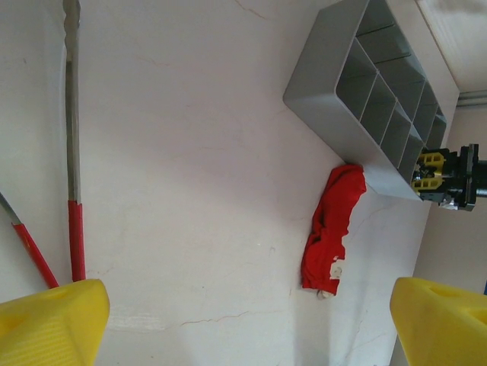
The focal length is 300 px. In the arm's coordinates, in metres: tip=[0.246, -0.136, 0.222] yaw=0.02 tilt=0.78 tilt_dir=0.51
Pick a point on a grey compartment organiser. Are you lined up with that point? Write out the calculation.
Grey compartment organiser: pixel (359, 88)
Where the gripper would land, going straight down: (87, 206)
Error right in the image ≈ 0.310 m
Error up in the image ≈ 0.120 m
Image right, in the arm's axes = (cos(yaw), sin(yaw)) = (cos(0.02), sin(0.02)) = (1.000, 0.020)
Image up, in the arm's axes = (-sin(yaw), cos(yaw)) = (-0.020, 1.000)
Move = error right × image right + error up × image up = 0.310 × (1.000, 0.020) + 0.120 × (-0.020, 1.000) = (0.308, 0.126) m
New position = tip + move = (0.246, -0.136) + (0.308, 0.126) = (0.554, -0.010) m
Distance to move = √(0.308² + 0.126²) = 0.333 m
Lined up (within 0.02 m)? 0.333 ≥ 0.02, so no
